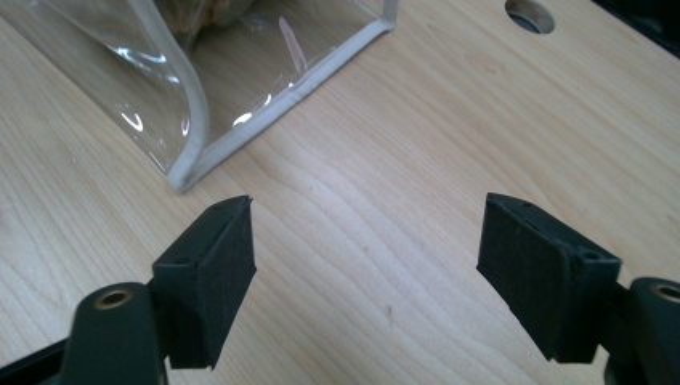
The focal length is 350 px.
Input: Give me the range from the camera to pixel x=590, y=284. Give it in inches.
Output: 2.5 in
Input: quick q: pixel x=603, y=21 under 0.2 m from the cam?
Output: No
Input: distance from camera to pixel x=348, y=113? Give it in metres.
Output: 0.221 m
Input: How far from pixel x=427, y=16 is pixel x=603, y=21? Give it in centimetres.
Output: 19.0 cm
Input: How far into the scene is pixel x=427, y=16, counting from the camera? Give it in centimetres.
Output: 28.0 cm
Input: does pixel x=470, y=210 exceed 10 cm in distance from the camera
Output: Yes
